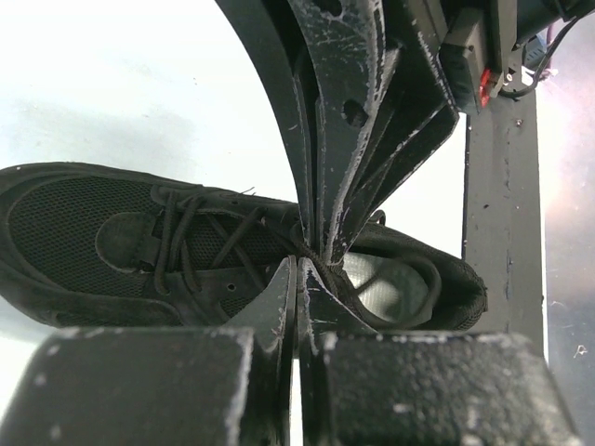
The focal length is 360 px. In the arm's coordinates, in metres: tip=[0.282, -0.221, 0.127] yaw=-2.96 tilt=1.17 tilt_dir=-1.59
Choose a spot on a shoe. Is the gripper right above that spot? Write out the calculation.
Shoe: pixel (108, 246)
Going straight down, the gripper lands at: (227, 289)
Error right in the picture ≈ -0.073 m
Error up in the picture ≈ 0.013 m
Picture right, in the arm's axes = (cos(yaw), sin(yaw)) = (cos(-2.96), sin(-2.96)) = (-0.984, -0.181)
Picture up, in the arm's axes = (-sin(yaw), cos(yaw)) = (0.181, -0.984)
Move = error right * picture right + error up * picture up = -0.073 * (-0.984, -0.181) + 0.013 * (0.181, -0.984) = (0.074, 0.000) m
Goal = tip + move = (0.282, -0.221) + (0.074, 0.000) = (0.356, -0.221) m
Length of the move = sqrt(0.074^2 + 0.000^2) = 0.074 m
Lined up (within 0.02 m)? 0.074 >= 0.02, so no
